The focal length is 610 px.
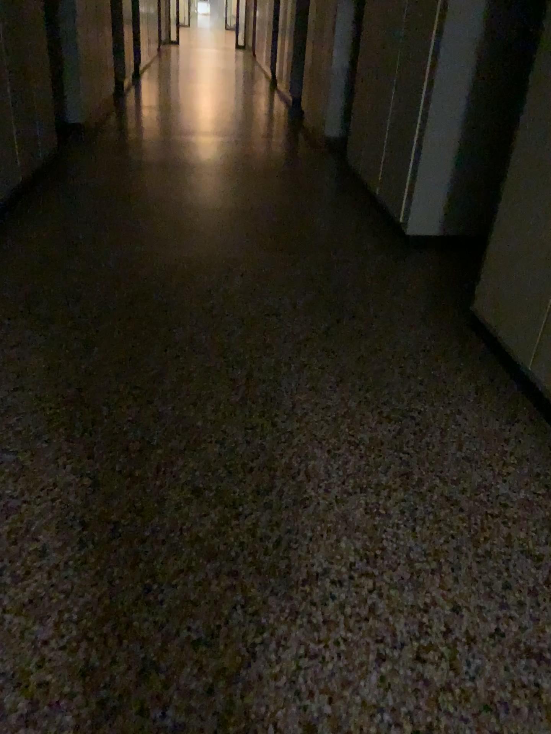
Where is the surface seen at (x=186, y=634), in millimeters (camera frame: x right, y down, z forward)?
(-214, 671, 1492)

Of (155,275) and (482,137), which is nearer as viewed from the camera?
(155,275)

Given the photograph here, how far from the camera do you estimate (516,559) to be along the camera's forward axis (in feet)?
5.79

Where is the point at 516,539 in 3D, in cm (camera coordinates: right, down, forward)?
(73, 54, 184)

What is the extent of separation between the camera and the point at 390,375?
8.61 ft

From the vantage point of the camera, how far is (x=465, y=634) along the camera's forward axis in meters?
1.54

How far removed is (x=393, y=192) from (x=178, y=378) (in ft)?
7.99

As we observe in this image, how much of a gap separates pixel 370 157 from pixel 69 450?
11.9ft

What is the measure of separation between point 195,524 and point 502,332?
1.64 metres

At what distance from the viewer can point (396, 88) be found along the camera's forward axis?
13.5 ft

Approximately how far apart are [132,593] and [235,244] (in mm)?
2719

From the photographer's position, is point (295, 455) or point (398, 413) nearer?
point (295, 455)

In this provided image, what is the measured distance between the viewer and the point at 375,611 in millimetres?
1585

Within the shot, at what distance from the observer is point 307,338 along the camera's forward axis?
9.39 ft

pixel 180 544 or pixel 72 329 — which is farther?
pixel 72 329

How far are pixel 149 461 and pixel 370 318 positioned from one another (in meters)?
1.49

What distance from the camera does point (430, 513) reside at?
1913 millimetres

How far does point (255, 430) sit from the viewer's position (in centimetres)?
224

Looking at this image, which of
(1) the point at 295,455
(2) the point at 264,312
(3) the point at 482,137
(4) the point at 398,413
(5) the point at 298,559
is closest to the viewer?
(5) the point at 298,559

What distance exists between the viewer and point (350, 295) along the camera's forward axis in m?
3.34

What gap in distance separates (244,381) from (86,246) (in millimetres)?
1759

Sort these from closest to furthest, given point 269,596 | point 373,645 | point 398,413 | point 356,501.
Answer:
point 373,645 → point 269,596 → point 356,501 → point 398,413

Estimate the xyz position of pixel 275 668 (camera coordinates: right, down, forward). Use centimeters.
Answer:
(0, 72, 143)
